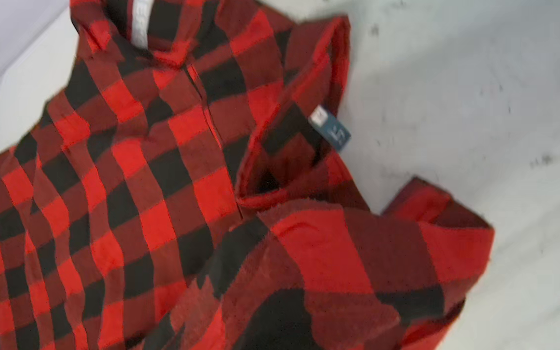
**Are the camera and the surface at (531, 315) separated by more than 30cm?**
nope

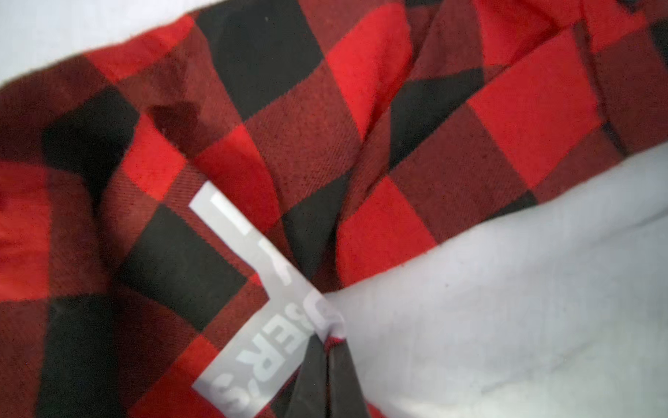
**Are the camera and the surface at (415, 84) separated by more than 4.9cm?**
yep

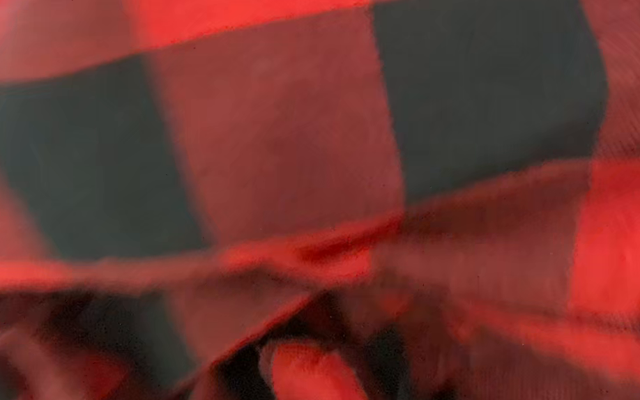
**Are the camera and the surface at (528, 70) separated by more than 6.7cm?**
yep

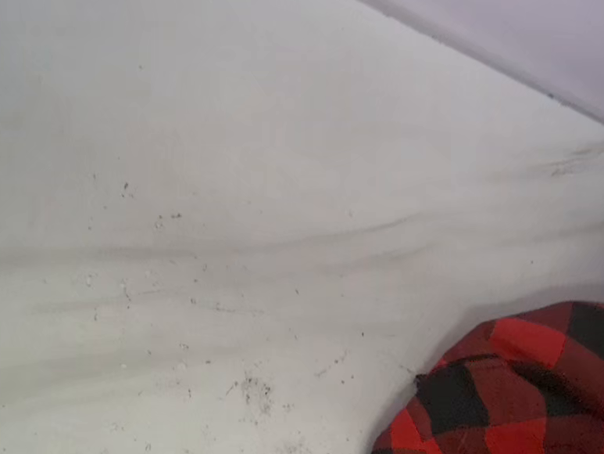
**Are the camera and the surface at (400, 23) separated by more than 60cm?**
nope

